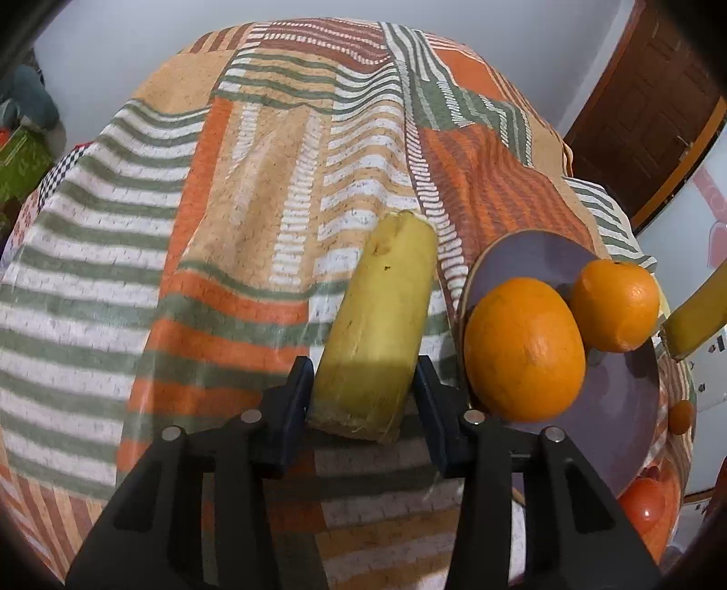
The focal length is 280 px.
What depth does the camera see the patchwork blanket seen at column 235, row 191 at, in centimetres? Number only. 13.4
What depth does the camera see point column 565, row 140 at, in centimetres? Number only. 145.0
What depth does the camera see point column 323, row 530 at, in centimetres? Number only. 8.3
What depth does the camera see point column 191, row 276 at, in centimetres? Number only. 10.3
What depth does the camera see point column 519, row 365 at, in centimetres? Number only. 8.5
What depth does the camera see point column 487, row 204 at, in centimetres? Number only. 19.1
